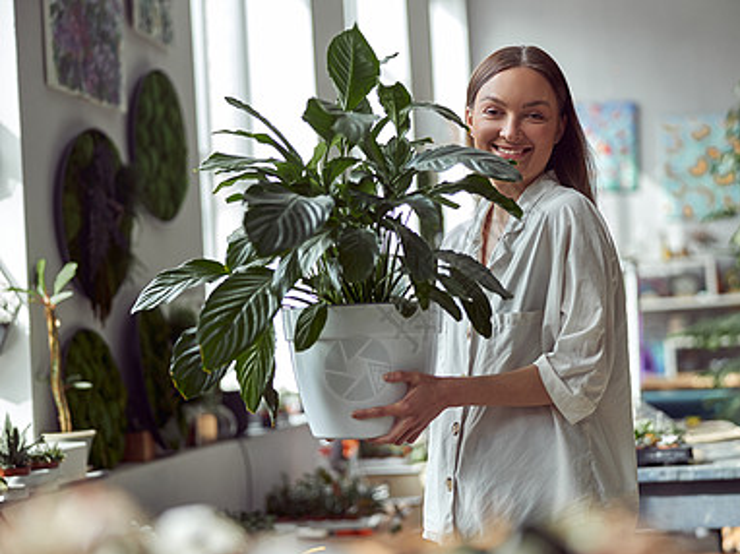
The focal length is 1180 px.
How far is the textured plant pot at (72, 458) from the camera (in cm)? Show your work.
Opposite edges: (41, 434), (96, 434)
Physical span ≈ 13.8 cm
Apparent span = 96 − 41 = 55 px
Distance from the camera = focal length × physical span / apparent span = 1180 × 13.8 / 55 = 296.1 cm
